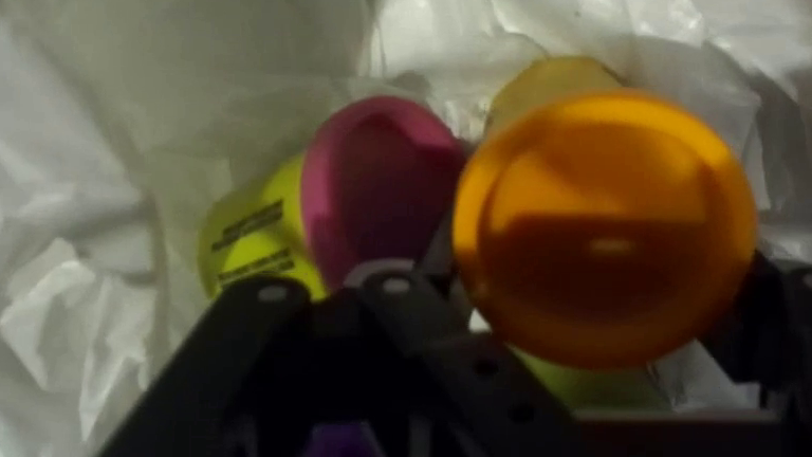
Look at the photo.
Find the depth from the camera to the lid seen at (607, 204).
148 mm

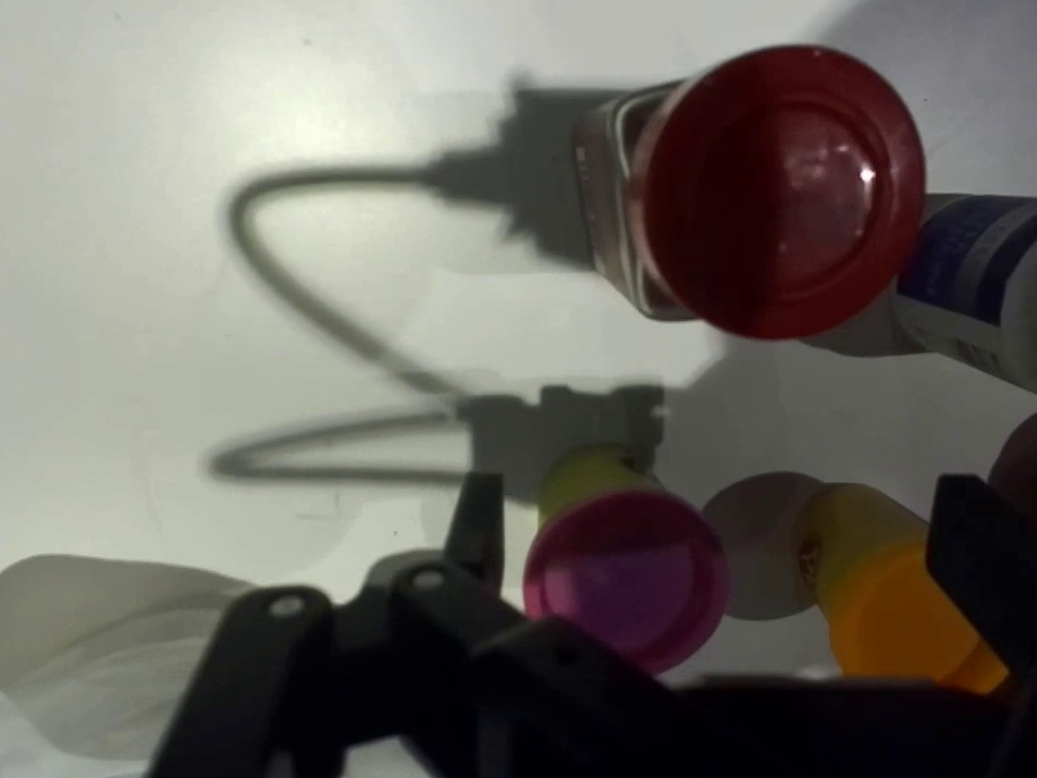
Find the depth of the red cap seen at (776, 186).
118 mm

